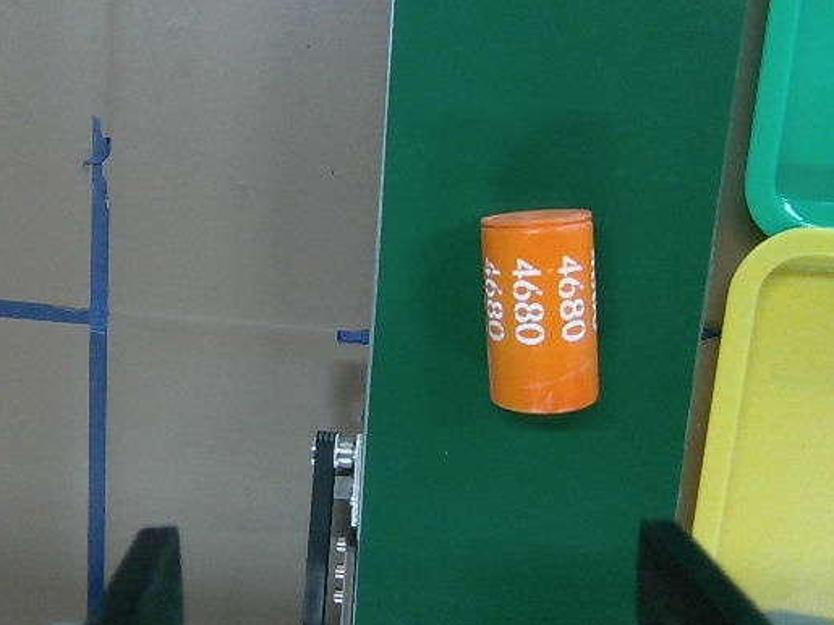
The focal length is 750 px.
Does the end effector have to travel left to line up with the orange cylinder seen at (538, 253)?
No

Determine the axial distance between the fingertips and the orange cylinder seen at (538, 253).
15.4 cm

